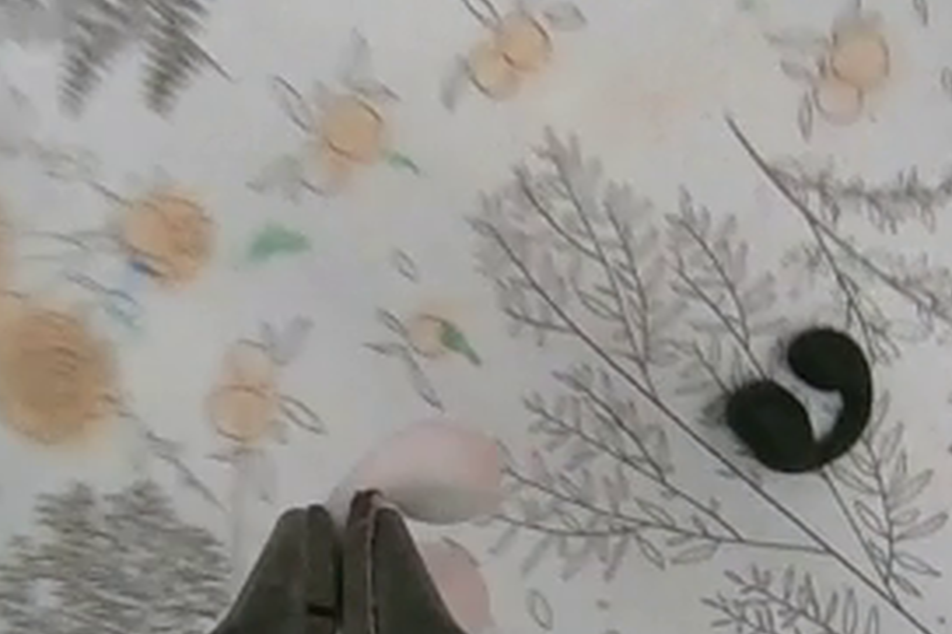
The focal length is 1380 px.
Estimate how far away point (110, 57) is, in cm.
28.0
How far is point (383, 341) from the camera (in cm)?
27.1
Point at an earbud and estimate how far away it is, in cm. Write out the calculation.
Pixel: (764, 415)
Edge pixels: (750, 454), (865, 357)
Span in the image = √((865 − 750)² + (454 − 357)²) = 150 px
Actual span ≈ 2.7 cm
Distance from the camera = focal length × actual span / span in the image = 1380 × 2.7 / 150 = 24.8 cm
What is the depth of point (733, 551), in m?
0.26
